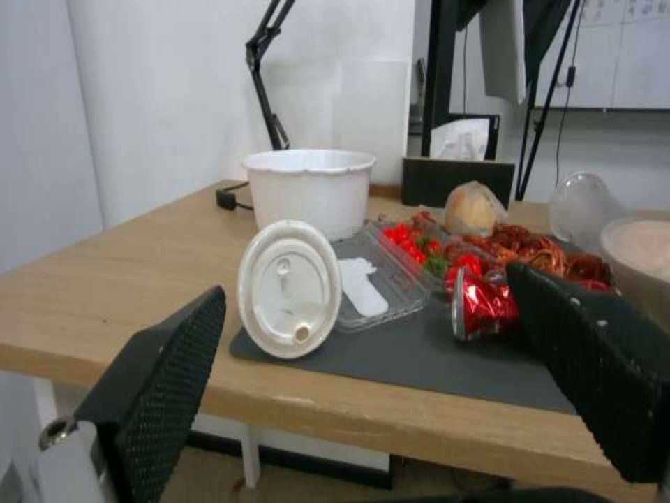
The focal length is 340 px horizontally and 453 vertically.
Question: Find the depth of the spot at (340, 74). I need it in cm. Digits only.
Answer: 78.7

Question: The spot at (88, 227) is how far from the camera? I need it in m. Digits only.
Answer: 0.929

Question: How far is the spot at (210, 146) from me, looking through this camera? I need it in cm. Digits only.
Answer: 88.8

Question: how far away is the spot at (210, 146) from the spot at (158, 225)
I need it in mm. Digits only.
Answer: 357

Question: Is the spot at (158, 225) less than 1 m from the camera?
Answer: yep

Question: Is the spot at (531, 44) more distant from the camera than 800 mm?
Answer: yep

